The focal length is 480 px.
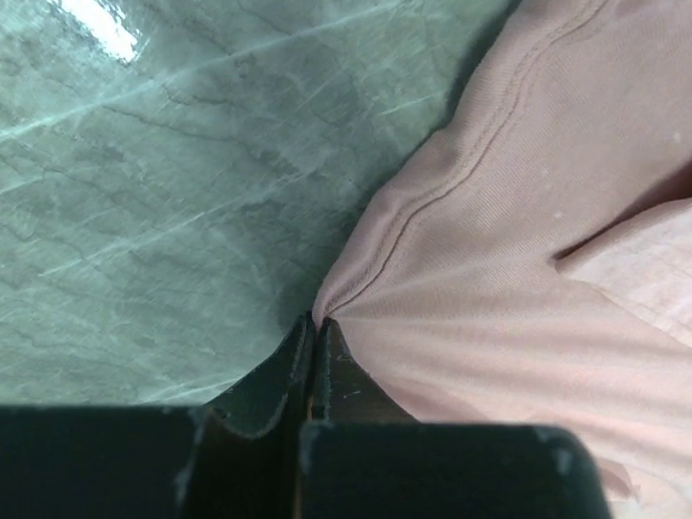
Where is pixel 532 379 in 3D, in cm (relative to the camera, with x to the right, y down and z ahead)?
(7.2, 4.7, 18.3)

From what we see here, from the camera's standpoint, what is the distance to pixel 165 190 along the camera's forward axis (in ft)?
0.41

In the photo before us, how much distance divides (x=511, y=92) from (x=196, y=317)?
0.11 m

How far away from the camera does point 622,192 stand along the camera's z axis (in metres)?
0.14

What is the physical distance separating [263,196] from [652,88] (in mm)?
107

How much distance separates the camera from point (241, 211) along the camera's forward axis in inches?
5.19

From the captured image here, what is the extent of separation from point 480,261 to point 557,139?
0.131ft

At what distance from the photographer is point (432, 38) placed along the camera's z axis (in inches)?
4.45

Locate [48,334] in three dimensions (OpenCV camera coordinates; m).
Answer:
(-0.094, 0.024, 0.146)

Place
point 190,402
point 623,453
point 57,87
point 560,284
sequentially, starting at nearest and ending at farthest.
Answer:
point 57,87
point 560,284
point 190,402
point 623,453

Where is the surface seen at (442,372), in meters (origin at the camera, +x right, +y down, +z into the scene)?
(0.034, 0.040, 0.166)

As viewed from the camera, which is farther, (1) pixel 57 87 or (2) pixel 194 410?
(1) pixel 57 87

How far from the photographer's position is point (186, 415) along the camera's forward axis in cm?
3.4

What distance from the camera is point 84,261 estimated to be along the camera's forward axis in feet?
0.43

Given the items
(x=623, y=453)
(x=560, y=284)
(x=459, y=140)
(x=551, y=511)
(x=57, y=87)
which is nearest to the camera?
(x=551, y=511)

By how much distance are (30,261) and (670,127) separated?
0.18m

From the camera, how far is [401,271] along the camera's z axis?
0.462 feet

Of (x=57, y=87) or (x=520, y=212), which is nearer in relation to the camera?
(x=57, y=87)

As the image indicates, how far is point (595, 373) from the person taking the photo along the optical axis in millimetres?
192

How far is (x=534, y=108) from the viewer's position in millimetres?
123

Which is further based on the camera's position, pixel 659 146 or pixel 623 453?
pixel 623 453

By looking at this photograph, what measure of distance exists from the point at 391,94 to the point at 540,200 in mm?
54

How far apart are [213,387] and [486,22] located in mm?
149
